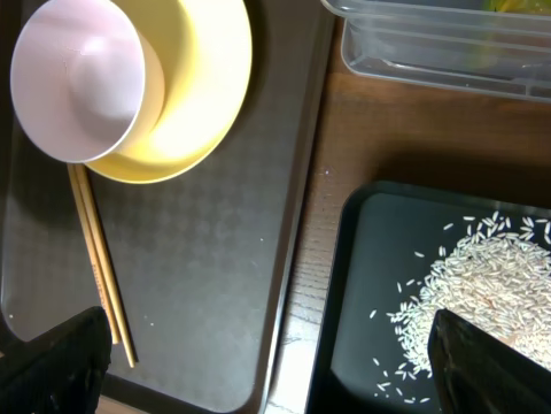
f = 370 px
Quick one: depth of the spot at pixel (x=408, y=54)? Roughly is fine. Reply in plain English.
The camera sees the spot at pixel (x=408, y=54) at a depth of 240 mm.
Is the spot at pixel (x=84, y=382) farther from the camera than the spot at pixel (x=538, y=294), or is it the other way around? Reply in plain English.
Measured from the camera, the farther of the spot at pixel (x=84, y=382) and the spot at pixel (x=538, y=294) is the spot at pixel (x=538, y=294).
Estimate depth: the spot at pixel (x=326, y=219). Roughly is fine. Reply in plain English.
The distance from the camera to the spot at pixel (x=326, y=219) is 274 mm.
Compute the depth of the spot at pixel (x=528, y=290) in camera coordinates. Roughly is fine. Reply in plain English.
In this image, the depth of the spot at pixel (x=528, y=290) is roughly 239 mm.
